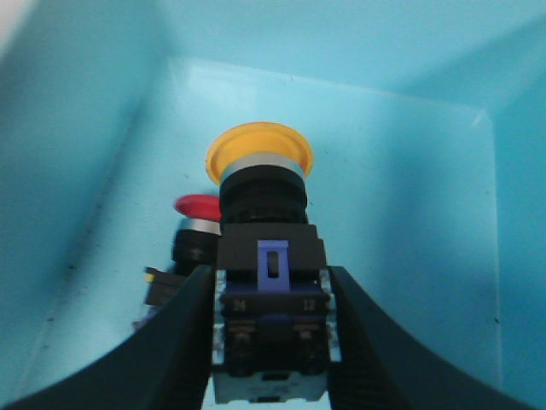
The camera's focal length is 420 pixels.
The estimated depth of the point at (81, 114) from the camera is 201 mm.
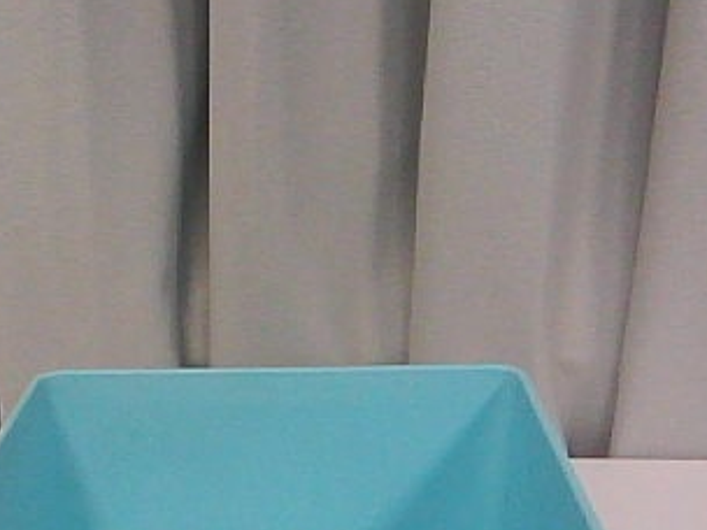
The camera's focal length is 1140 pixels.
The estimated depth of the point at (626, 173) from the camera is 638 mm.
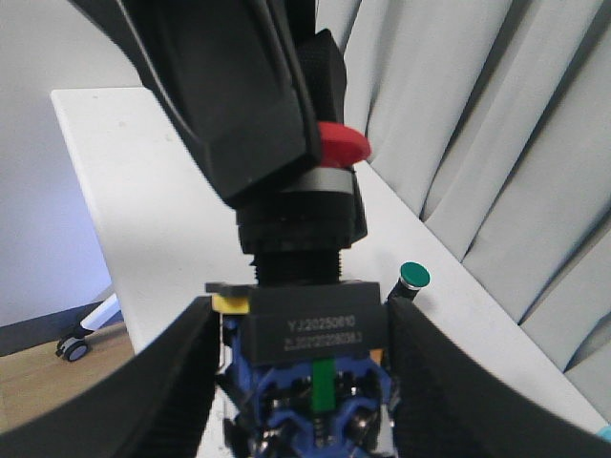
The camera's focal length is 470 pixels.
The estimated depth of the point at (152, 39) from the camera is 104 mm.
